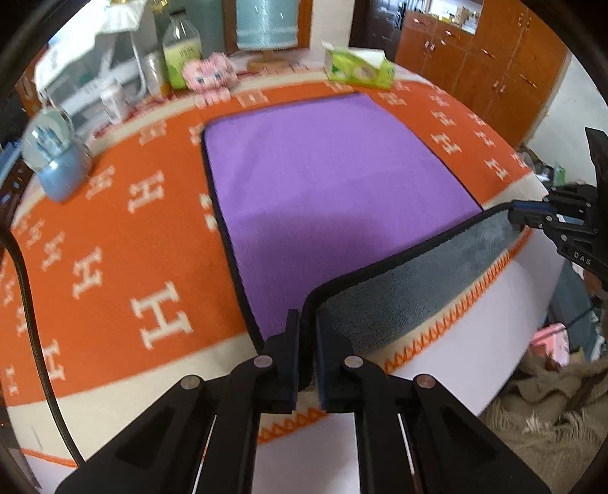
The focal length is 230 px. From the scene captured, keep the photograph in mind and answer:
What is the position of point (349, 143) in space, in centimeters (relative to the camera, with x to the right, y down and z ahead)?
(5.6, -13.7, 25.4)

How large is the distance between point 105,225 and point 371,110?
1.303 ft

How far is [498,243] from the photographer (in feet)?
0.644

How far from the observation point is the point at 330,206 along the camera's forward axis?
0.207m

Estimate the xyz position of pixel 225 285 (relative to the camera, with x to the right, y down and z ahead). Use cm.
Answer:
(-5.9, 2.2, 17.3)

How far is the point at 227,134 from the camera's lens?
0.824 feet

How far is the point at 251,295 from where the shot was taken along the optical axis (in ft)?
0.545

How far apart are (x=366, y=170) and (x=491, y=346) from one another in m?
0.224

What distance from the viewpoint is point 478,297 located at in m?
0.178

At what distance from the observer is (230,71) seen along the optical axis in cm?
29.5

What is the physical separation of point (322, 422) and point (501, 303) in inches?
8.29

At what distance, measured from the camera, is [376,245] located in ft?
0.628

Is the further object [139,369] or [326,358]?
[139,369]

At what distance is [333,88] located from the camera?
34.9 cm

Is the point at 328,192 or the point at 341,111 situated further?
the point at 341,111

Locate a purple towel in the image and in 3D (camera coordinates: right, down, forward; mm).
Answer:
(326,182), at (24, -73, 220)

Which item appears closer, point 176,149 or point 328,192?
point 328,192

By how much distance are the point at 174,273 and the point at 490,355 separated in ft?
0.969

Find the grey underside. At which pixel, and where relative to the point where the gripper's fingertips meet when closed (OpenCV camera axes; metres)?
(410, 289), offset (0.077, -0.012, 0.023)
